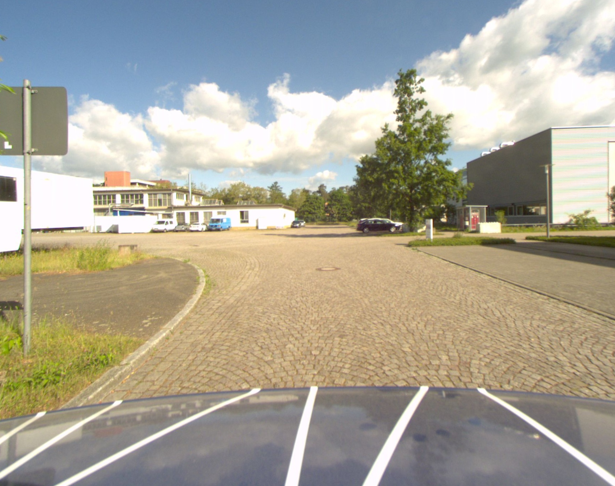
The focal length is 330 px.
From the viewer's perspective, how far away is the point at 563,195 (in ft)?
87.4

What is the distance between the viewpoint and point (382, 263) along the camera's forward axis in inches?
447

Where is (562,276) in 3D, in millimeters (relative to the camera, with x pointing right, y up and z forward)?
(6367, -823, 8057)

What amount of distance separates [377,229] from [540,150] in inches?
641

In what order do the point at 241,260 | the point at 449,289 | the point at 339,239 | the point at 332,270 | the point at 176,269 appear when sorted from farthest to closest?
the point at 339,239
the point at 241,260
the point at 176,269
the point at 332,270
the point at 449,289

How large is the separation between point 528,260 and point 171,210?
56.4 m

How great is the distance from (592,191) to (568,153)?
381 cm

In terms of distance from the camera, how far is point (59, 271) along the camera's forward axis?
34.7 feet

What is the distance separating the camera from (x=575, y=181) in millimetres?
26477

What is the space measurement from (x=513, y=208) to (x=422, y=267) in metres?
36.3

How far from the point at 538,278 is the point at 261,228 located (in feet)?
162

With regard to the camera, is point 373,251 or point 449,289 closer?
point 449,289

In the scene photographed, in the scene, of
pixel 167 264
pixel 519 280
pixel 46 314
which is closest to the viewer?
pixel 46 314

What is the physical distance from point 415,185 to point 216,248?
615 inches

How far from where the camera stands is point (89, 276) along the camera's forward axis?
1008 cm

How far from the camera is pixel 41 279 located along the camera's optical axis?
9.92m

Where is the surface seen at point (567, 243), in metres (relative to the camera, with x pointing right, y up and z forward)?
(12.60, 0.00, 15.55)

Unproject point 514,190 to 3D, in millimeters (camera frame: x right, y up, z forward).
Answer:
(21280, 5440, 32769)

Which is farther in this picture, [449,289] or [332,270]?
[332,270]

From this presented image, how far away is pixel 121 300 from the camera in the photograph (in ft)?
22.6

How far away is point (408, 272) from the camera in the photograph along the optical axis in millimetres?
9511

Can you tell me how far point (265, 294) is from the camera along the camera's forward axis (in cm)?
762

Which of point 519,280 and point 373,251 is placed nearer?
point 519,280
